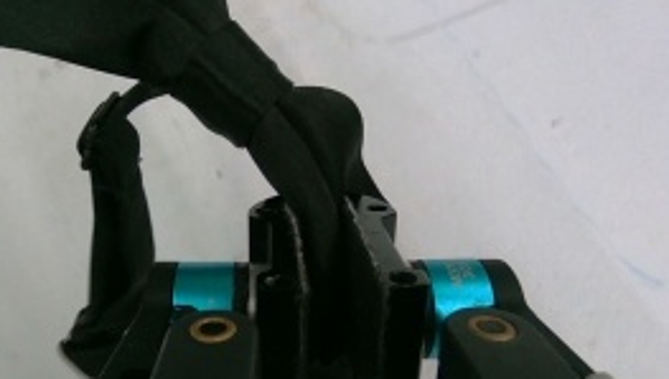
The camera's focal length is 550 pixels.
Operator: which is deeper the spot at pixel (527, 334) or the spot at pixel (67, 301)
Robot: the spot at pixel (67, 301)
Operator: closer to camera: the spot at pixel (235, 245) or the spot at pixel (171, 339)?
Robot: the spot at pixel (171, 339)
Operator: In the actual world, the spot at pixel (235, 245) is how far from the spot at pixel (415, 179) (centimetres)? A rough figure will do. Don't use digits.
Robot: seven centimetres
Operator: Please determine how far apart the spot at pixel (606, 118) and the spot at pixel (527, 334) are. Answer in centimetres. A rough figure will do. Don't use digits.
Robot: sixteen centimetres
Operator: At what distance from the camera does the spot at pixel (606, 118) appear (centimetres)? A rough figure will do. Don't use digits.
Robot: twenty-one centimetres
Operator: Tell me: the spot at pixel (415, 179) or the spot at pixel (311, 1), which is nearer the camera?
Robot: the spot at pixel (415, 179)
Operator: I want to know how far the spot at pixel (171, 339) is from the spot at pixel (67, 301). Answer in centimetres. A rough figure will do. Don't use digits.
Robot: thirteen centimetres
